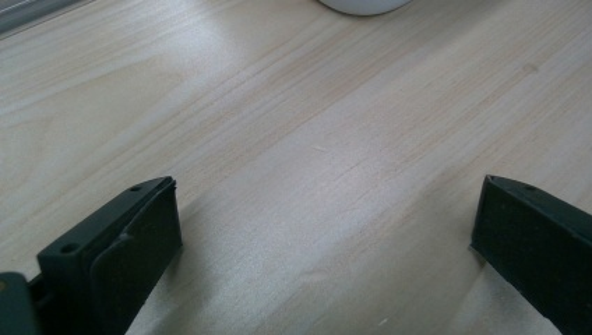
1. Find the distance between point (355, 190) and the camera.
Point (355, 190) sits about 10.4cm away.
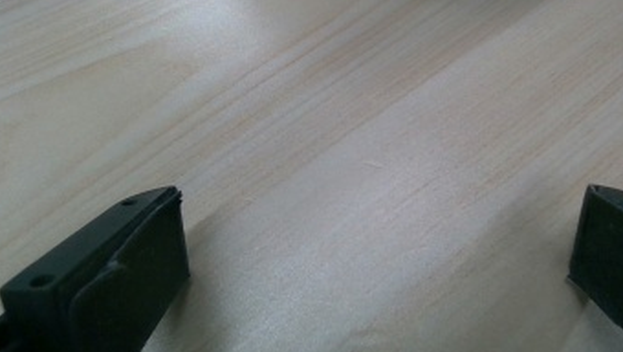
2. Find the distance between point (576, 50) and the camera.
Point (576, 50) sits about 12.3cm away.
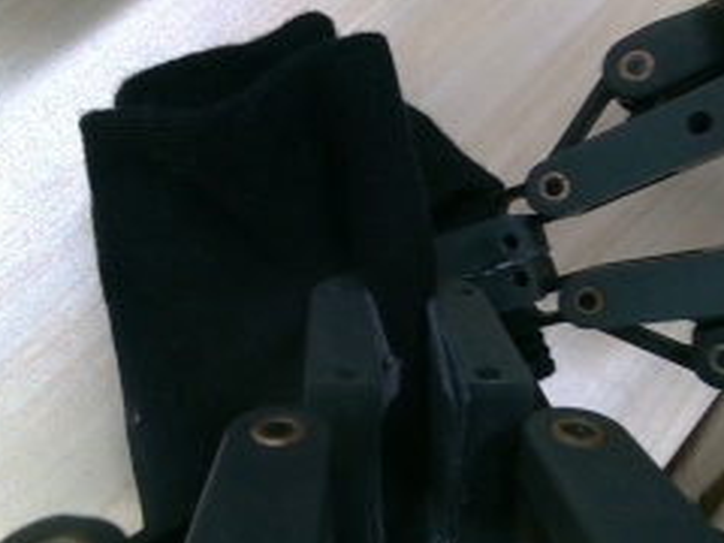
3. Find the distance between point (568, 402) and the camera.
Point (568, 402) sits about 18.0cm away.
